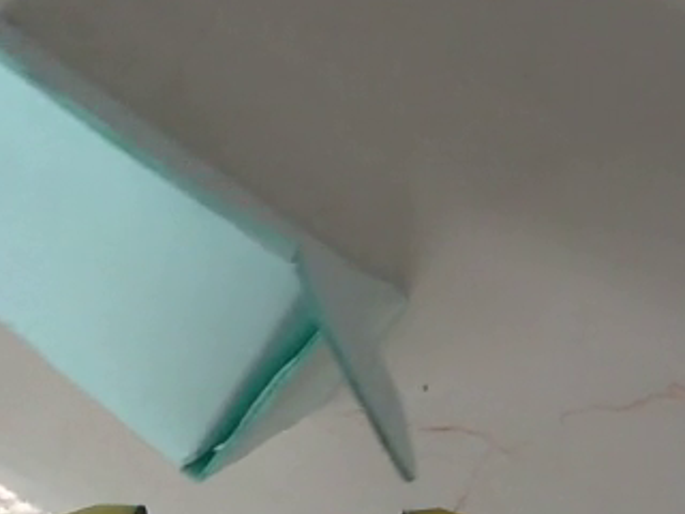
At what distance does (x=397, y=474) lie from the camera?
23.1 cm

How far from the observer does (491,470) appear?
0.228 m

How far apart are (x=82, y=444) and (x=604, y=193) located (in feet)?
0.536

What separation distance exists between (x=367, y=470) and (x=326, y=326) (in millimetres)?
106

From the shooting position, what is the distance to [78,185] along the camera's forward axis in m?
0.139

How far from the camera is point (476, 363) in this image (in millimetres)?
230

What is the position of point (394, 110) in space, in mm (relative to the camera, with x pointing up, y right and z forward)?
(41, 14, 238)

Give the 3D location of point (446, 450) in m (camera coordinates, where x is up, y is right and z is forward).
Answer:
(-0.052, 0.027, 0.230)

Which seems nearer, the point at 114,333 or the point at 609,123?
the point at 114,333

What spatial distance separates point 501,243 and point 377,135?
4.5 centimetres

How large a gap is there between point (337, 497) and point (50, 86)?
14.1cm

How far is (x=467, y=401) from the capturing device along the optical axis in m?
0.230

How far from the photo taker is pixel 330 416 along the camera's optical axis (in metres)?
0.234

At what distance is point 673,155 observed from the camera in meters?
0.228

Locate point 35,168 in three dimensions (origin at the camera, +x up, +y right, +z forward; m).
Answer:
(0.015, -0.053, 0.141)

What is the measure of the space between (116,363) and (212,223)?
2.9 cm

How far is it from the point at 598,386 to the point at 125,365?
13.6 centimetres

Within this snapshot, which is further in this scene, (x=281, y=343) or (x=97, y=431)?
(x=97, y=431)

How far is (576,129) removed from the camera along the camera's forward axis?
23.2 cm

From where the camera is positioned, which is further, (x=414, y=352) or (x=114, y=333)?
(x=414, y=352)

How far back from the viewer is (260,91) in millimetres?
244
